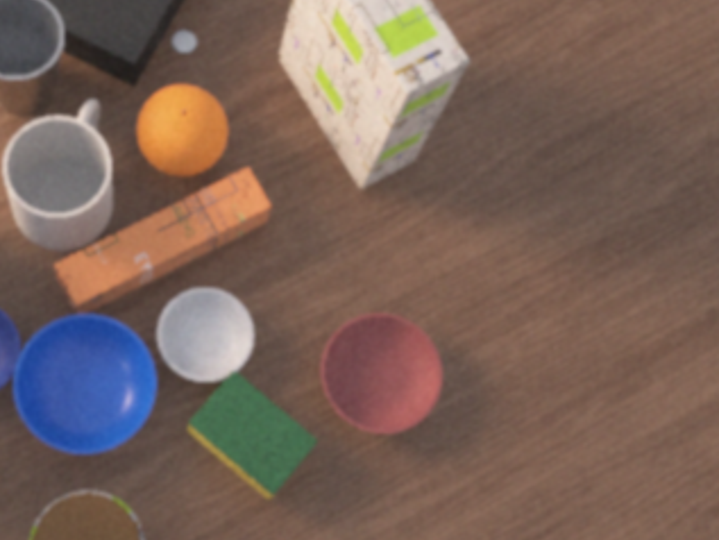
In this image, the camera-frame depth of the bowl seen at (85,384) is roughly 1.19 metres.
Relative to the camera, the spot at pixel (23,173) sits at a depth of 1.23 metres.
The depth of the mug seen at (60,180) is 1.24 metres.
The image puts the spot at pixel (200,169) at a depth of 1.23 metres.
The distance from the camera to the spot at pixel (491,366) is 1.26 metres.
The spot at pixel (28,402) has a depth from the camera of 1.16 metres.
